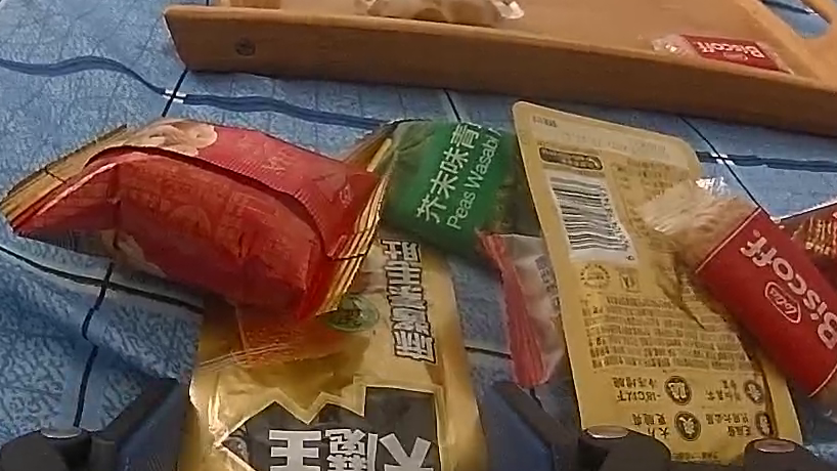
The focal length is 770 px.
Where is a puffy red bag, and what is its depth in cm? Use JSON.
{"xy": [200, 223], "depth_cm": 17.2}
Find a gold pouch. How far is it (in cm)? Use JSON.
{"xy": [333, 459], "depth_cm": 14.8}
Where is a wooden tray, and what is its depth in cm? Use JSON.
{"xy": [548, 48], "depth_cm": 29.0}
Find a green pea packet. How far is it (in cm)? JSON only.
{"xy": [446, 181], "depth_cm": 21.4}
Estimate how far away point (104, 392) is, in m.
0.16
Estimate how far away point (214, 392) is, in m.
0.16
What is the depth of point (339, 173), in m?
0.19
